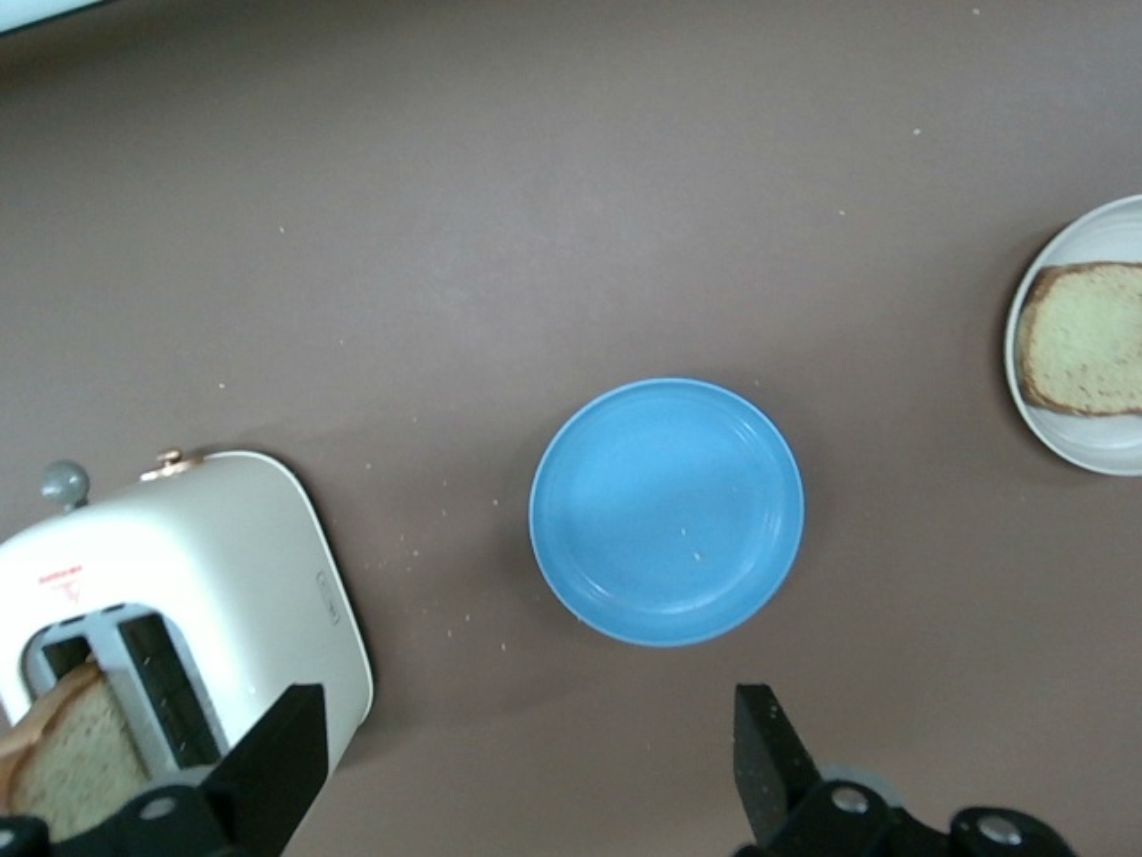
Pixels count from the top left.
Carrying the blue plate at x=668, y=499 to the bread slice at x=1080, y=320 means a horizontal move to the right in the frame.
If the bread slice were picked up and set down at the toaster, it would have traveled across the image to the left.
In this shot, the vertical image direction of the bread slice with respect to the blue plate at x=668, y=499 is up.
